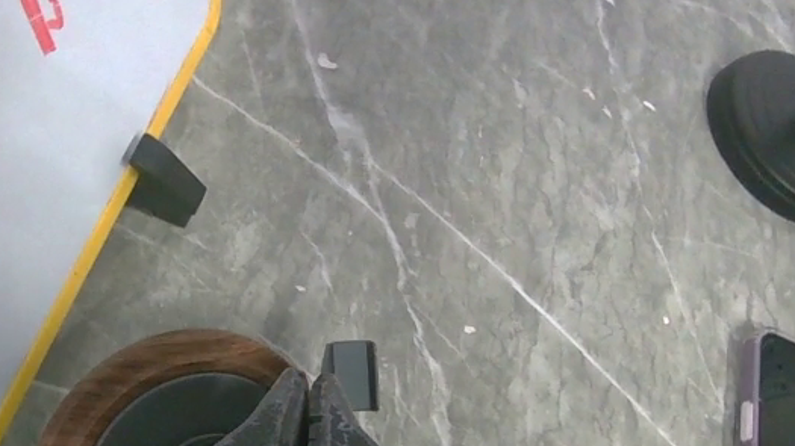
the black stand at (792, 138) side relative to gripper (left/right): right
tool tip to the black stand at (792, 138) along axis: 22.7 cm
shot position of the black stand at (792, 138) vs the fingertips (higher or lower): higher
